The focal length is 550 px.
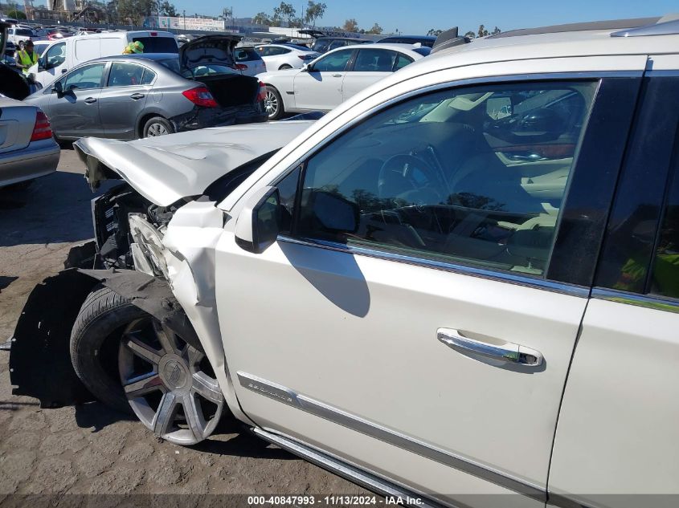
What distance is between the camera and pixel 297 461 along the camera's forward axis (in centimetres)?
270

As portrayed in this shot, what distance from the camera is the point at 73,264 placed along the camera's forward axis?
3.46 meters

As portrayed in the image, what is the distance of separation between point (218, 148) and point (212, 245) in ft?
3.40

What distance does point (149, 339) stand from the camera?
2.87m

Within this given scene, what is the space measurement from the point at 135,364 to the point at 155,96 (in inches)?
249

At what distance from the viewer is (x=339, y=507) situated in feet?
8.03

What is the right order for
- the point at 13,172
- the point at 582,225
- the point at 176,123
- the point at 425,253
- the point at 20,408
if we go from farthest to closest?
1. the point at 176,123
2. the point at 13,172
3. the point at 20,408
4. the point at 425,253
5. the point at 582,225

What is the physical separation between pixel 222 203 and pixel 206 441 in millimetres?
1338

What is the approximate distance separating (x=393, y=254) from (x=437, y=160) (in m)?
0.41

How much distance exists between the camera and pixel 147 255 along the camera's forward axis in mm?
2717

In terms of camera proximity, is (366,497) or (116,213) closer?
(366,497)

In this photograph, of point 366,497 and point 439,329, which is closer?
point 439,329

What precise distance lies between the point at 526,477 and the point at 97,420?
2320mm

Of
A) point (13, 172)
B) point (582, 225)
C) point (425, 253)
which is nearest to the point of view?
point (582, 225)

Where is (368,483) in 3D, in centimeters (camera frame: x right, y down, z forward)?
(11, 86, 208)

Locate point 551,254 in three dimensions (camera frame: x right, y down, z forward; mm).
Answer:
(611, 2, 1595)

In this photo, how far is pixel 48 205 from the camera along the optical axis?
6.57 metres

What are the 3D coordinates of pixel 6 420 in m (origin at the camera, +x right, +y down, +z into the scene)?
(-1.79, 0.90, 2.98)

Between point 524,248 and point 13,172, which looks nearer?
point 524,248

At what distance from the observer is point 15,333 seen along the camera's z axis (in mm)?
2834

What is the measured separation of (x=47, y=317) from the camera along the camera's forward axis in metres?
2.93

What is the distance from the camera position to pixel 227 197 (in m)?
2.26

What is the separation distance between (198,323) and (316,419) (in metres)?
0.62
